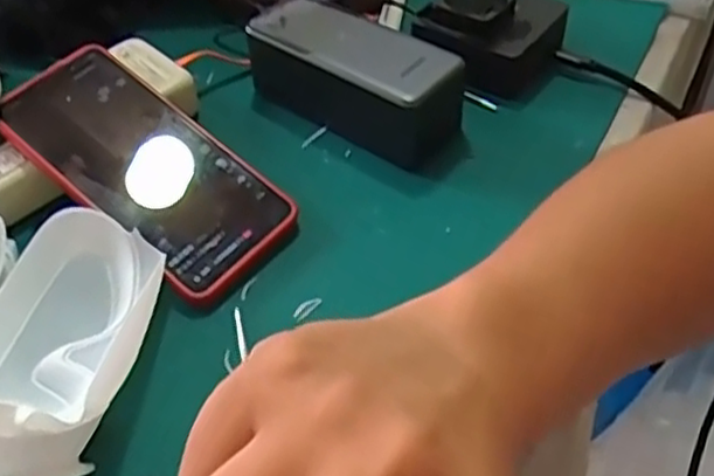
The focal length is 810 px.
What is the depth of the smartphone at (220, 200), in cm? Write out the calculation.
Edges: (40, 73), (255, 265)
Real size across the line of sight ≈ 15.3 cm
Size in the image = sqrt((255 - 40)^2 + (265 - 73)^2) = 288 px
Depth = focal length * real size / size in the image = 810 * 15.3 / 288 = 43.0 cm
